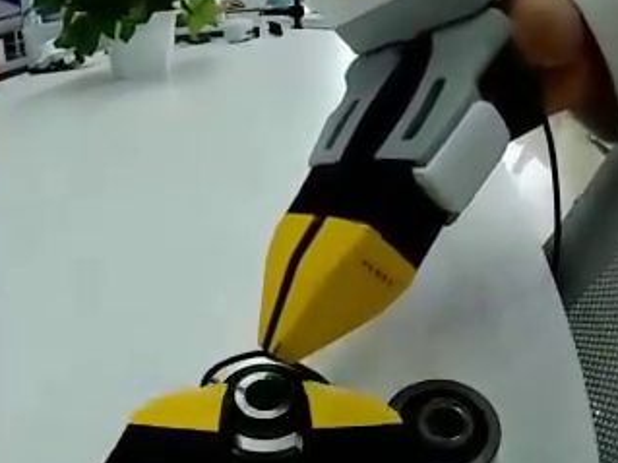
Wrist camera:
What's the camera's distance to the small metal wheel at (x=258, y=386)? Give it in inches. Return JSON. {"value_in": 5.3}
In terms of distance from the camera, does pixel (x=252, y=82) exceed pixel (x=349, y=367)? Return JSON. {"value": true}
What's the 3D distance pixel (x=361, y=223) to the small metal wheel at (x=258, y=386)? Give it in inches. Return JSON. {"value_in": 2.6}
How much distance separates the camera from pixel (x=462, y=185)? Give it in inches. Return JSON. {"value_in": 4.4}
